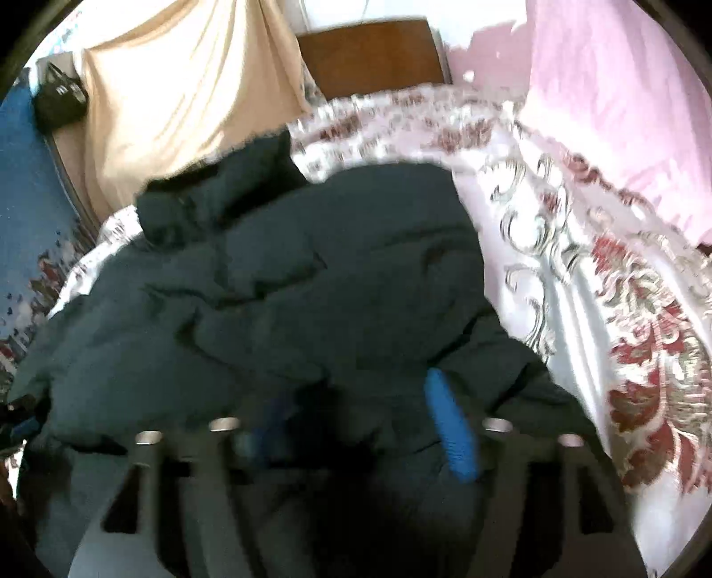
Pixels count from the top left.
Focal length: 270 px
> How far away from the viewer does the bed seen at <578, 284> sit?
about 124 millimetres
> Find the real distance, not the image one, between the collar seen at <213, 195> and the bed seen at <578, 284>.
about 323 millimetres
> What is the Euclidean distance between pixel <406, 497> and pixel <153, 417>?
about 133 millimetres
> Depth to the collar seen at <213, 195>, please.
about 241 millimetres
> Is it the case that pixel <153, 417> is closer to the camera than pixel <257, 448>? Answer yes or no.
no
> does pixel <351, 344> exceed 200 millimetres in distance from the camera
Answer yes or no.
no
